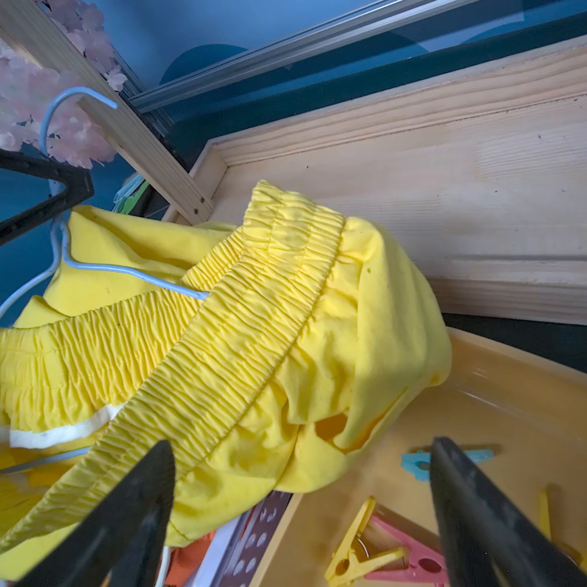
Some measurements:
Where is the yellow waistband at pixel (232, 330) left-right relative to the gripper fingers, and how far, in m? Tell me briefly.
Best guess: 0.032 m left.
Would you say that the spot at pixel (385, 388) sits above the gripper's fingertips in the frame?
Yep.
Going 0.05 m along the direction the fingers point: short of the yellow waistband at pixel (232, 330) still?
yep
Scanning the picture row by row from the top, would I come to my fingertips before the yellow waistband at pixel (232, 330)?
Nope.
